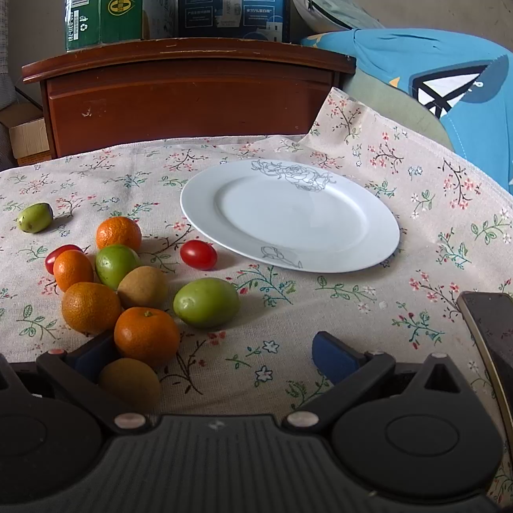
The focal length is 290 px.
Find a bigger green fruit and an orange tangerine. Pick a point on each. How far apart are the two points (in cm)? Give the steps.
Bigger green fruit: pixel (206, 302), depth: about 15.0 cm
Orange tangerine: pixel (147, 336), depth: about 12.8 cm
Difference across the image: about 2.9 cm
Depth difference = 15.0 - 12.8 = 2.2 cm
Distance = sqrt(difference across the image^2 + depth difference^2) = sqrt(2.9^2 + 2.2^2) = 3.6 cm
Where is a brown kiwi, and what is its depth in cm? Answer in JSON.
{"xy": [129, 381], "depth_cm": 10.0}
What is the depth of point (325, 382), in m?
0.13
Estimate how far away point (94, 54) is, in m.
0.29
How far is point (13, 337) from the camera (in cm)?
14.9
